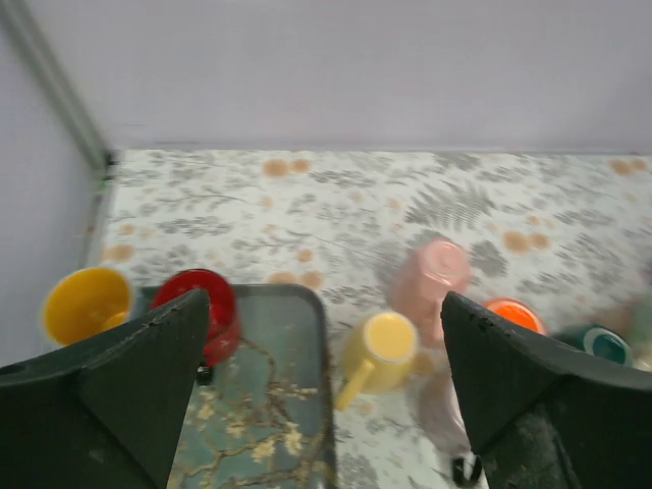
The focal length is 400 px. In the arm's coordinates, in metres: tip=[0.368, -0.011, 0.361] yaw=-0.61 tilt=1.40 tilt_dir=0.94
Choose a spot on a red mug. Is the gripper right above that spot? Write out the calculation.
Red mug: pixel (222, 340)
Spot straight below the gripper: (300, 422)
Offset right in the image ≈ -0.086 m
Offset up in the image ≈ 0.071 m
Image right, in the arm's axes = (cos(yaw), sin(yaw)) = (cos(-0.61), sin(-0.61)) = (0.820, -0.573)
Image up, in the arm's axes = (-sin(yaw), cos(yaw)) = (0.573, 0.820)
Move = offset right × image right + offset up × image up = -0.086 × (0.820, -0.573) + 0.071 × (0.573, 0.820) = (-0.030, 0.107) m
Target = tip + move = (0.368, -0.011) + (-0.030, 0.107) = (0.338, 0.096) m
Length of the move = √((-0.030)² + 0.107²) = 0.111 m
Lined up (within 0.02 m)? 0.111 ≥ 0.02, so no
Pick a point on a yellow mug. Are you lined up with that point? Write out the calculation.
Yellow mug: pixel (92, 301)
Spot straight below the gripper: (300, 422)
Offset right in the image ≈ -0.220 m
Offset up in the image ≈ 0.100 m
Image right, in the arm's axes = (cos(yaw), sin(yaw)) = (cos(-0.61), sin(-0.61)) = (0.820, -0.573)
Image up, in the arm's axes = (-sin(yaw), cos(yaw)) = (0.573, 0.820)
Move = offset right × image right + offset up × image up = -0.220 × (0.820, -0.573) + 0.100 × (0.573, 0.820) = (-0.123, 0.208) m
Target = tip + move = (0.368, -0.011) + (-0.123, 0.208) = (0.245, 0.197) m
Length of the move = √((-0.123)² + 0.208²) = 0.242 m
Lined up (within 0.02 m)? 0.242 ≥ 0.02, so no
